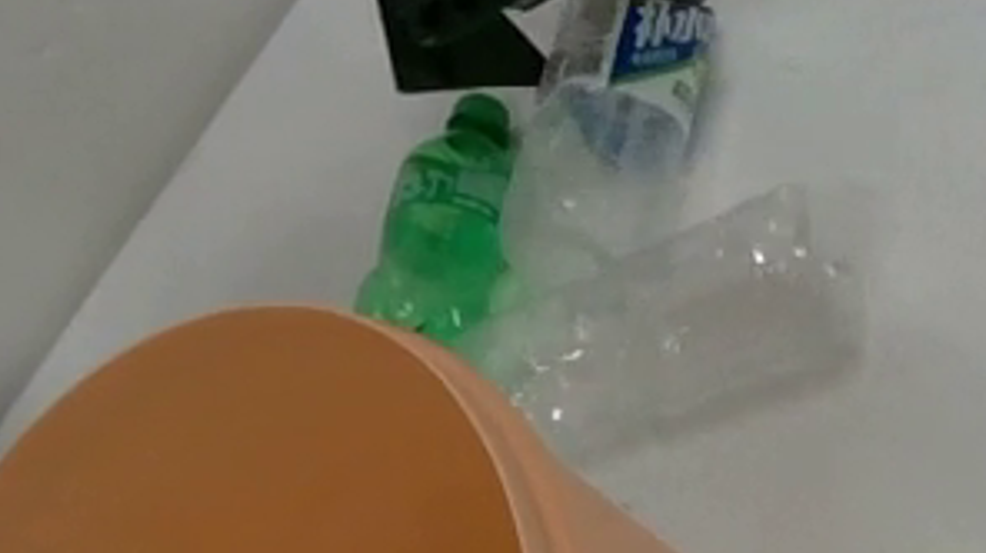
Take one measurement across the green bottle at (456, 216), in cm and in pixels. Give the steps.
Physical size ≈ 5.1 cm
Endpoints: (394, 195), (498, 230)
Size in the image = √((498 - 394)² + (230 - 195)²) = 110 px
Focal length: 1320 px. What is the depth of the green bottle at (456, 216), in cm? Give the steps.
Depth = focal length × physical size / size in the image = 1320 × 5.1 / 110 = 61.2 cm
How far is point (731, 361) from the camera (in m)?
0.548
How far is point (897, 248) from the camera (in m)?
0.525
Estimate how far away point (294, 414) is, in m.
0.372
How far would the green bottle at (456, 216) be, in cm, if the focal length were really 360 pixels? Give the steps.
Depth = focal length × physical size / size in the image = 360 × 5.1 / 110 = 16.7 cm
